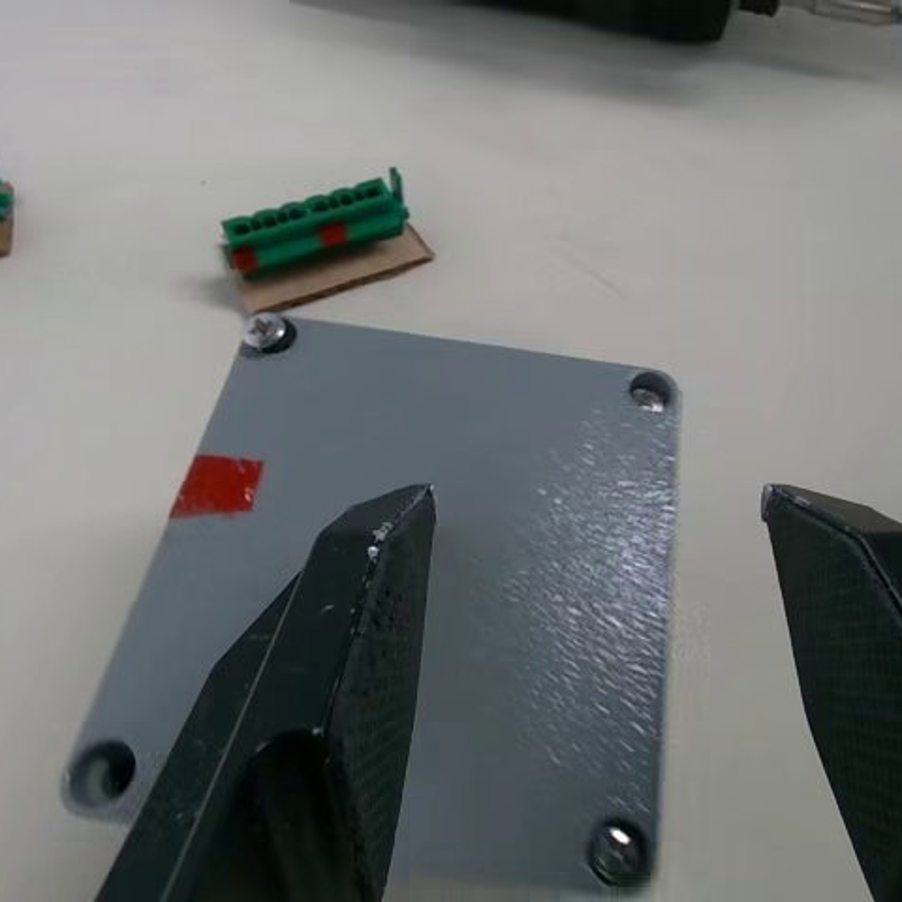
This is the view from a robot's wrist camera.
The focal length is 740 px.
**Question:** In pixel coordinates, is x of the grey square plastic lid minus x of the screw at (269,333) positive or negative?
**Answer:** positive

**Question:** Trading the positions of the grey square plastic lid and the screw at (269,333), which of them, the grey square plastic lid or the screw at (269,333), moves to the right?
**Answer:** the screw

